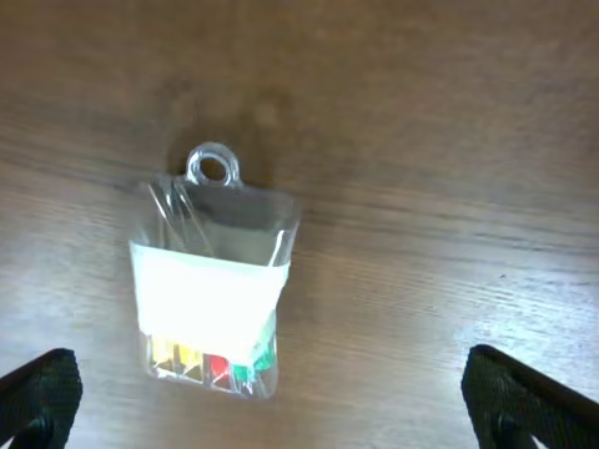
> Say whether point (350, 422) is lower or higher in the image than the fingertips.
Point (350, 422) is lower in the image.
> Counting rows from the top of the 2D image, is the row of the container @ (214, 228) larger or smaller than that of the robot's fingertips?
The row number is smaller for the container @ (214, 228).
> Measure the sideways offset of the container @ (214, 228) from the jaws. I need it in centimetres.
Approximately 2.7 centimetres to the left.
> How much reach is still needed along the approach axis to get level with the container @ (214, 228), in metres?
Roughly 0.094 metres.
